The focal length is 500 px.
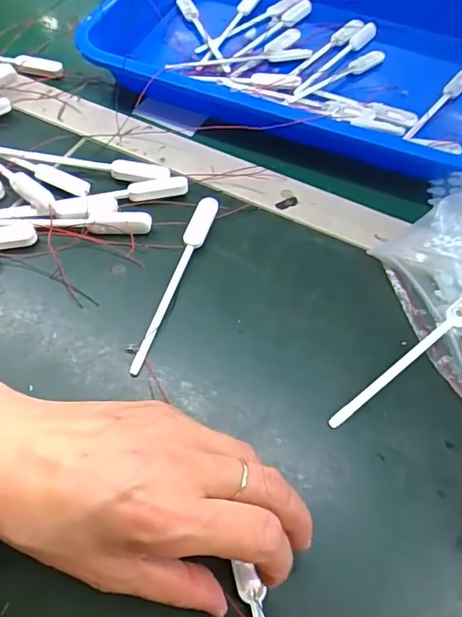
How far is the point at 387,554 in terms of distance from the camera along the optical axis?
26.6 centimetres

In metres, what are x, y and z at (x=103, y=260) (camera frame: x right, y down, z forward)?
(-0.090, -0.034, 0.348)

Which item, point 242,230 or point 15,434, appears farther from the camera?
point 242,230

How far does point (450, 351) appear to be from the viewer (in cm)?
31.8

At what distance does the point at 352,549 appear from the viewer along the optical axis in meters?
0.27

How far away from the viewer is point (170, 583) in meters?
0.22

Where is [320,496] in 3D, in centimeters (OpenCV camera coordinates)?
(4.9, 10.3, 27.8)

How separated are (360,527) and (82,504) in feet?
0.51

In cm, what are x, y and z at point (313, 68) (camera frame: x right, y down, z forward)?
(7.8, -22.8, 47.2)

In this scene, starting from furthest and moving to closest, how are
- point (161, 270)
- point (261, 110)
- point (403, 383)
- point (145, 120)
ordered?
1. point (145, 120)
2. point (261, 110)
3. point (161, 270)
4. point (403, 383)

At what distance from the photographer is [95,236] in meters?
0.36

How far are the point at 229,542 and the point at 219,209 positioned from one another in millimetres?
243

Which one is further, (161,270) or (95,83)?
(95,83)

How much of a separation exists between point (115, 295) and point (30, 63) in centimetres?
27.4

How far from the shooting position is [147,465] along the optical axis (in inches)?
7.76

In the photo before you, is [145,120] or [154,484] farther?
[145,120]

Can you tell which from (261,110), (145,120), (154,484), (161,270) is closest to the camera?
(154,484)

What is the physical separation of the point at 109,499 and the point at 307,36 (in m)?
0.47

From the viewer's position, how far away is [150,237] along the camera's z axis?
0.36 meters

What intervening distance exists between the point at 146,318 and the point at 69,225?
96 millimetres

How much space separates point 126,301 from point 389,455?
0.19 meters

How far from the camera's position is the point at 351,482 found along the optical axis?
0.926 ft

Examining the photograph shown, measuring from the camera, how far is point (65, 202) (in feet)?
1.19
